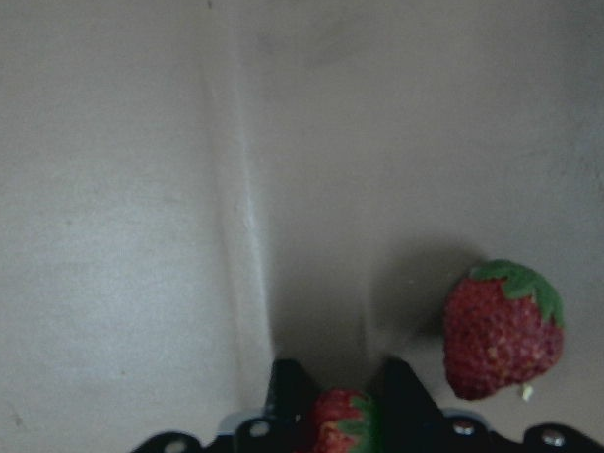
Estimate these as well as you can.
**How far into the scene is the point at 303,87, counting from the camera?**
about 5.3 in

**Please determine how far apart the point at 14,189 and the point at 443,195 are.**
about 5.2 in

**Find which of the point at 149,433 and the point at 503,95 lies farther from the camera.**
the point at 149,433

**How long would a straight line from the point at 503,95 to the point at 303,87 be?**
about 2.3 in

**Please tell me the depth of the point at 157,73 as seen from the camera.**
about 5.3 in

**Depth reading at the point at 375,407?**
about 5.2 in

**What distance is the point at 443,195 from the camera at?**
about 5.5 in

**Quick one: depth of the point at 14,189?**
about 5.6 in

